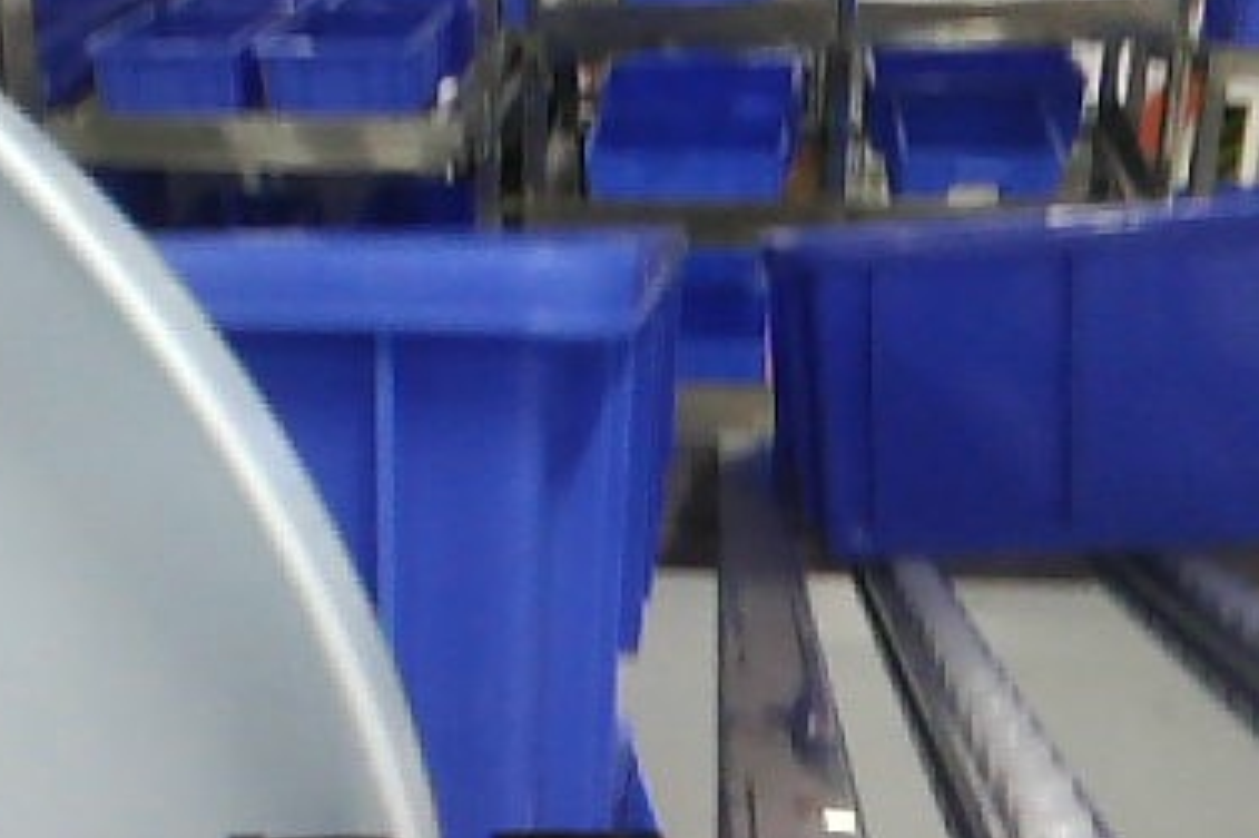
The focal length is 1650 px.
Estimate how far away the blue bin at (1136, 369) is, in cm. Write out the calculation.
Actual size ≈ 17.7 cm
Edge pixels: (1133, 208), (1141, 545)
Size in the image = √((1141 - 1133)² + (545 - 208)²) = 337 px
Depth = focal length × actual size / size in the image = 1650 × 17.7 / 337 = 86.7 cm
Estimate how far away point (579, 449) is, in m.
0.316
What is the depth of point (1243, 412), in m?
0.844
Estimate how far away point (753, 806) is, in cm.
45.4
